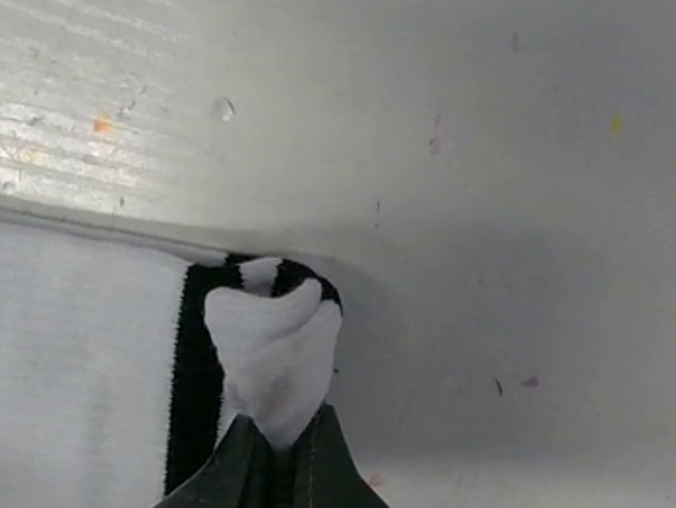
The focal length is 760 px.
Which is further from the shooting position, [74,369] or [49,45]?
[74,369]

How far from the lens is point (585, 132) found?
0.14 m

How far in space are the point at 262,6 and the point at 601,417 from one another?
107 millimetres

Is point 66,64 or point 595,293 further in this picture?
point 595,293

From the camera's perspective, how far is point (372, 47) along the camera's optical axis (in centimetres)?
13.0

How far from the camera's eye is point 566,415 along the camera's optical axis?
6.34 inches

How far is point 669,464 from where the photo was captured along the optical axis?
16.7cm

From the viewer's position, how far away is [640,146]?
139 millimetres

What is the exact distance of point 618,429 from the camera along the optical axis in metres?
0.16

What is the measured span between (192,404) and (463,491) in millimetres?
64

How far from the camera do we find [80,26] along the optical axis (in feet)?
0.42

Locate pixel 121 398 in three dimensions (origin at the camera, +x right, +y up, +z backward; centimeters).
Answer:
(-4.4, -3.0, -15.2)

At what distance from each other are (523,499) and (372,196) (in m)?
0.08

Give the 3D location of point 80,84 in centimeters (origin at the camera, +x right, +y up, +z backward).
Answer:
(-4.4, 2.8, -13.0)

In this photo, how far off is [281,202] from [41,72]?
4.6 cm

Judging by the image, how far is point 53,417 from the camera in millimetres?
154

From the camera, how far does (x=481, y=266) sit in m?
0.15

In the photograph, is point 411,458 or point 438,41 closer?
point 438,41

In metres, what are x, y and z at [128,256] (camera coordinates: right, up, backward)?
(-0.039, -0.001, -0.142)

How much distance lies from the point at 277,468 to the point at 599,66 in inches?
3.38
